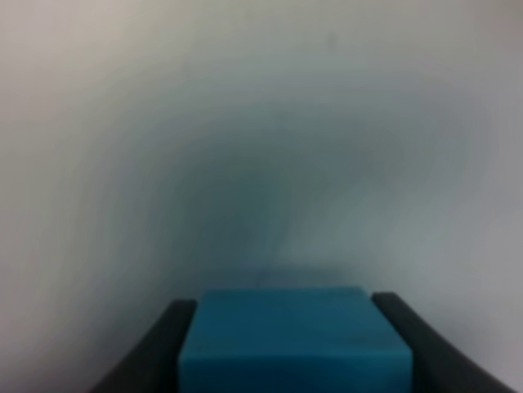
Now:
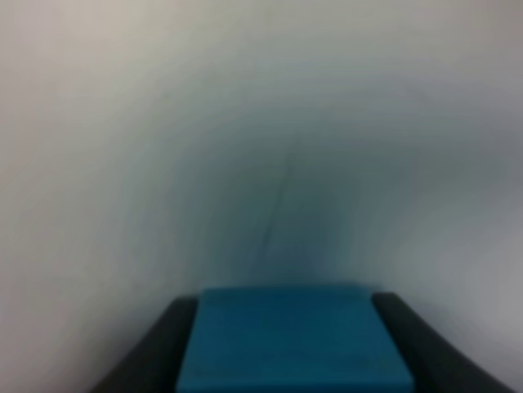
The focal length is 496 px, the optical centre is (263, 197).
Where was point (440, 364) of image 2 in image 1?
on the gripper
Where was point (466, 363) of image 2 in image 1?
on the gripper
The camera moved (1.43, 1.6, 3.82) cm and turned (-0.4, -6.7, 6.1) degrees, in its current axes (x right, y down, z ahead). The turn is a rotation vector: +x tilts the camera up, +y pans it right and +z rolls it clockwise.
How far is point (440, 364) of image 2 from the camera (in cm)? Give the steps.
Match in image 1: it moves with the camera, so can't triangulate
Depth by eye ≈ 10.3 cm
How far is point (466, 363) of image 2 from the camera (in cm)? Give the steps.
Match in image 1: it moves with the camera, so can't triangulate
Depth by eye ≈ 10.5 cm
